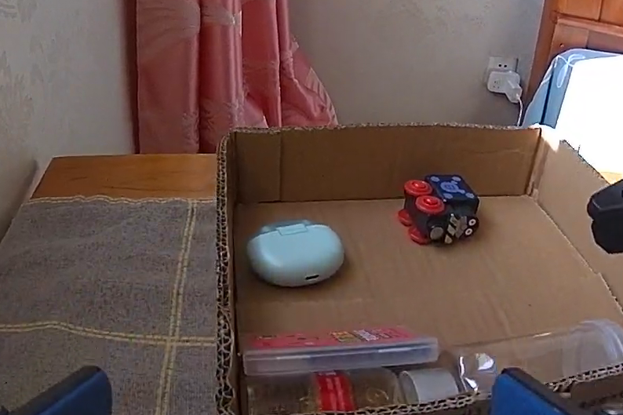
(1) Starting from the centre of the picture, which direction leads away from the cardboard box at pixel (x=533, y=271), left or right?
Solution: left
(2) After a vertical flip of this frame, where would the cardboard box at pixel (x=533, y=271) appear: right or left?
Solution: right
